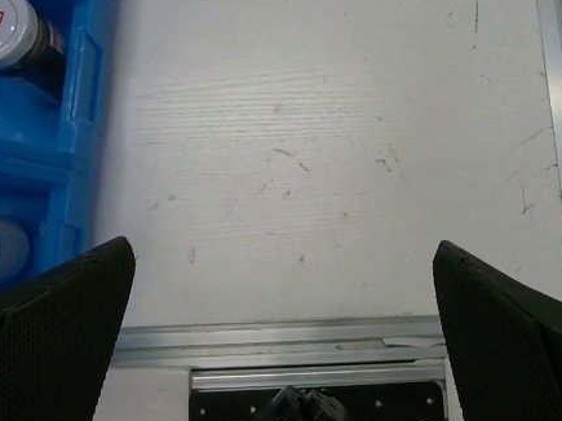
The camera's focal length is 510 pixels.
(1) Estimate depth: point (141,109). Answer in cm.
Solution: Somewhere near 45.1 centimetres.
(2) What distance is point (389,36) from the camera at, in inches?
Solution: 17.3 inches.
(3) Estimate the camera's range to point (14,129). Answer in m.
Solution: It's 0.455 metres away.
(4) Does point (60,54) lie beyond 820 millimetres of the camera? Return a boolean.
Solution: false
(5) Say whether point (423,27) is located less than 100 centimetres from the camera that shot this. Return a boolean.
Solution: true
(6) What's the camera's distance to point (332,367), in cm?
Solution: It's roughly 41.6 centimetres from the lens.
